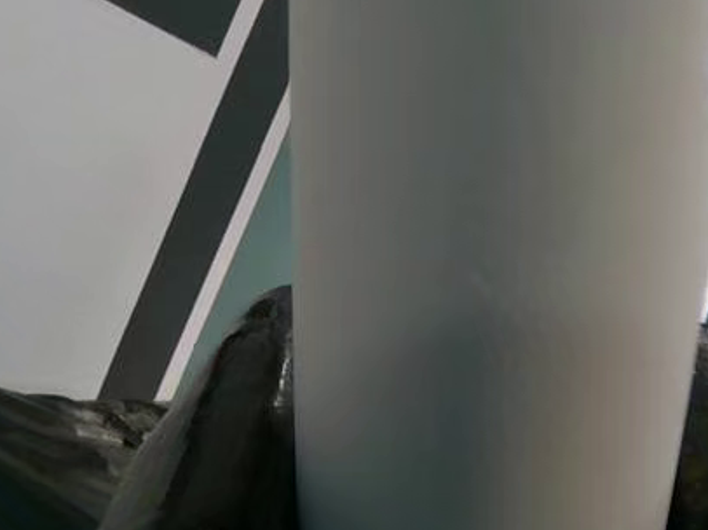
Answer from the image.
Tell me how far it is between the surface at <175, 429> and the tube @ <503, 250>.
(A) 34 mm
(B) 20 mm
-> (A) 34 mm
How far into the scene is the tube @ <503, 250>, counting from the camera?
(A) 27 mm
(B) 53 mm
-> (B) 53 mm
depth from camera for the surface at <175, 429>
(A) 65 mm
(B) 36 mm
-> (A) 65 mm
